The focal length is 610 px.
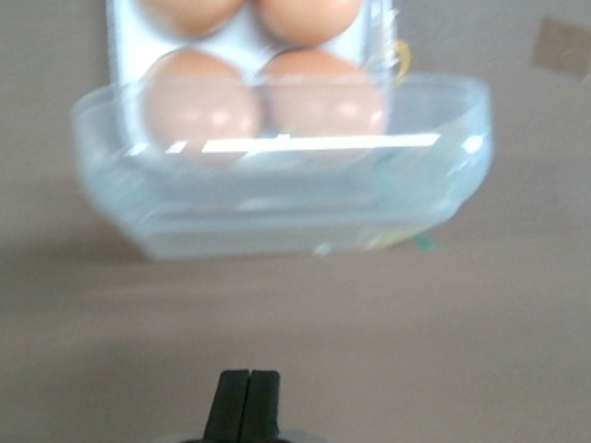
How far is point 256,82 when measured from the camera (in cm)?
22.2

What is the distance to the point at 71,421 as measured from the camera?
26.7 cm

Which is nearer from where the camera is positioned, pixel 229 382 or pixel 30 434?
pixel 229 382

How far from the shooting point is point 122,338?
0.27 metres

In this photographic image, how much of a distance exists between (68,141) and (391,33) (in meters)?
0.14

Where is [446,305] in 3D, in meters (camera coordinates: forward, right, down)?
(0.287, 0.070, 0.038)

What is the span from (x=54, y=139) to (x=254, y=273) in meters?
0.10

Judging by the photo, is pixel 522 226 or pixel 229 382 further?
pixel 522 226

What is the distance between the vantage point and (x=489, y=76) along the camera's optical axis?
273mm

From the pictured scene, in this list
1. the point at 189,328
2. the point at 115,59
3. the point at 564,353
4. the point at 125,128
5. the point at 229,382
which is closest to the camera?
the point at 229,382

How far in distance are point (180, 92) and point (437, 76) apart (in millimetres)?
119

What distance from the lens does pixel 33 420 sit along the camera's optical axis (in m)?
0.26

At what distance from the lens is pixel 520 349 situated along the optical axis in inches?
11.70

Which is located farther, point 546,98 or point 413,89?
point 546,98

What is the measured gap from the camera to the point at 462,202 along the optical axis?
0.28 m

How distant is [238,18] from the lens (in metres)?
0.22

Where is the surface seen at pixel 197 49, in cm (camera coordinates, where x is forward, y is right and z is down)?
(22.6, -3.7, -6.5)

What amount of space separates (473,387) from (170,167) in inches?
7.14

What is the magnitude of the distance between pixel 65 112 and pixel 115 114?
42mm

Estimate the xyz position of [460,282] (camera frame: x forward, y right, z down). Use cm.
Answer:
(28.7, 7.7, 2.8)

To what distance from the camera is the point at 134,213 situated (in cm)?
22.1

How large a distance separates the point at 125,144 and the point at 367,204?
0.09m

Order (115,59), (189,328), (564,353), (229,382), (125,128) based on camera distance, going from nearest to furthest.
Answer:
(229,382), (125,128), (115,59), (189,328), (564,353)
